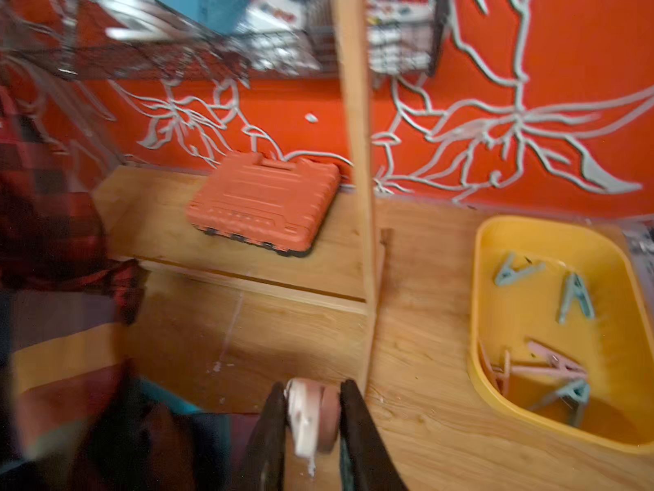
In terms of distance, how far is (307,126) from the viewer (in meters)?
0.521

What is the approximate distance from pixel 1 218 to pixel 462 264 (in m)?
0.708

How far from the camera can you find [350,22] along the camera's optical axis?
0.437 feet

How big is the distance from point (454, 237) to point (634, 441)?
28.5cm

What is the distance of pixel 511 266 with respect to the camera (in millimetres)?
426

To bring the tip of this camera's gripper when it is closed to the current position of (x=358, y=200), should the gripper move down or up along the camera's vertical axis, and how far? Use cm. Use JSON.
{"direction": "up", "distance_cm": 8.3}

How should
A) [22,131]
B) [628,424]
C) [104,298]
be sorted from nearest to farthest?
[104,298]
[628,424]
[22,131]

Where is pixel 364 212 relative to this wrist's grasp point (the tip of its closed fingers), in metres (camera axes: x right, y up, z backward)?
(0.035, 0.075, -0.140)

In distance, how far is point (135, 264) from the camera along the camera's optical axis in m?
0.503

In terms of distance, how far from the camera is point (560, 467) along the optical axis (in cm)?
30.2

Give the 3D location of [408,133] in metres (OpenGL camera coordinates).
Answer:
(0.137, 0.179, -0.474)

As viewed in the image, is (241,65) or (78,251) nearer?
(241,65)

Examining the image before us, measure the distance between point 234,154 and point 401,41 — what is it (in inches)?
17.41

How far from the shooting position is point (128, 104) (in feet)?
2.029

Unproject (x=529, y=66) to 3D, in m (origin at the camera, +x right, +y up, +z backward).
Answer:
(0.258, 0.213, -0.358)

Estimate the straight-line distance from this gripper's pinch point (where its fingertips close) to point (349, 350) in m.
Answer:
0.312

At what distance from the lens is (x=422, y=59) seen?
0.881 feet

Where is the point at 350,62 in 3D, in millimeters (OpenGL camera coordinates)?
(12, 92, -147)

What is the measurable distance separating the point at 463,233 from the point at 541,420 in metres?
0.274

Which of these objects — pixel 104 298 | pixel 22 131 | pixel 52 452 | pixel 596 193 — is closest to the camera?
pixel 52 452

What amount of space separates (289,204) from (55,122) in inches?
25.72

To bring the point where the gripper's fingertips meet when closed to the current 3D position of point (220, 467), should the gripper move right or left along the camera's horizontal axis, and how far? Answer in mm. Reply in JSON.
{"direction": "left", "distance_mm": 93}

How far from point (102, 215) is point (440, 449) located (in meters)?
0.787

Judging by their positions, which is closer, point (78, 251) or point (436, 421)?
point (436, 421)

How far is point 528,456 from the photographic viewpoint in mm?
310

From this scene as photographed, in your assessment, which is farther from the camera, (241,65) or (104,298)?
(241,65)

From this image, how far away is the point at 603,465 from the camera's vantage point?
0.300m
